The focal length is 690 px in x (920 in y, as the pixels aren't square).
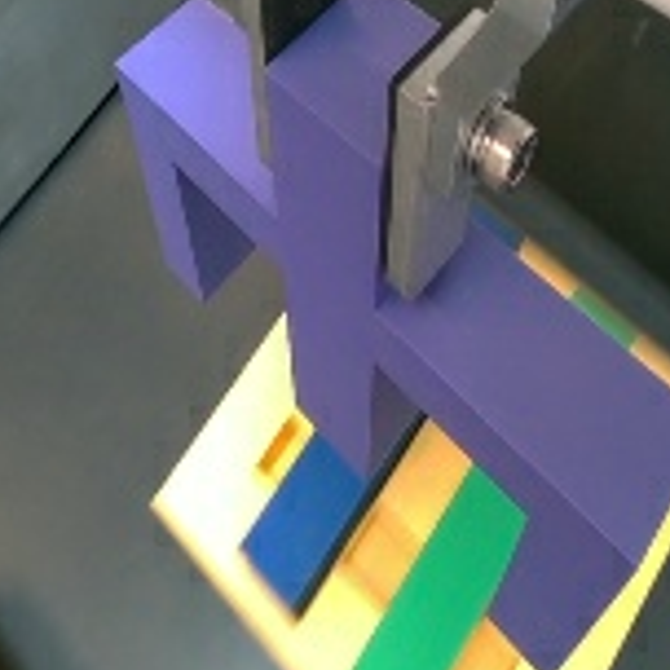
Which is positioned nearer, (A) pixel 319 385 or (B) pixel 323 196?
(B) pixel 323 196

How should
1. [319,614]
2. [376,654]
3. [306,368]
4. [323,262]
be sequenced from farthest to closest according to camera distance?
1. [319,614]
2. [376,654]
3. [306,368]
4. [323,262]

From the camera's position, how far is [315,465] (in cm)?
36.2

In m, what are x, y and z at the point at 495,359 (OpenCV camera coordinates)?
(0.034, 0.004, 0.147)

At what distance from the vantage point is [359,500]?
0.356 m

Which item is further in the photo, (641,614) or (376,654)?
(641,614)

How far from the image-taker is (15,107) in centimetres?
51.2

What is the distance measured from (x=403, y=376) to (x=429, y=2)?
37.1cm

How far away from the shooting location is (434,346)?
0.149 m

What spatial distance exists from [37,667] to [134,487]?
0.331ft

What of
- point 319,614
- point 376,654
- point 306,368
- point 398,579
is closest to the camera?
point 306,368

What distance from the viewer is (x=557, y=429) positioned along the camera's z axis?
0.460 ft

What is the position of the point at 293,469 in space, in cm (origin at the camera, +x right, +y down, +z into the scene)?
(-2.2, 5.3, 36.3)

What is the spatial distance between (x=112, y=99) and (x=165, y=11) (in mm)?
70

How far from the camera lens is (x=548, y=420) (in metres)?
0.141

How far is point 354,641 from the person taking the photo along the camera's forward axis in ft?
1.184

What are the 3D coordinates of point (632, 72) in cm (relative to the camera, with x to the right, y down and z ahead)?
(17.4, -11.5, 40.5)

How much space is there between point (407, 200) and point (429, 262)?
18mm

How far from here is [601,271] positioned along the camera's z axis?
1.533 feet

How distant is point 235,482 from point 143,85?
23.5cm

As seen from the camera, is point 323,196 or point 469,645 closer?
point 323,196

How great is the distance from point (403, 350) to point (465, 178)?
0.119 feet

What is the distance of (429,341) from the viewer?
5.90 inches
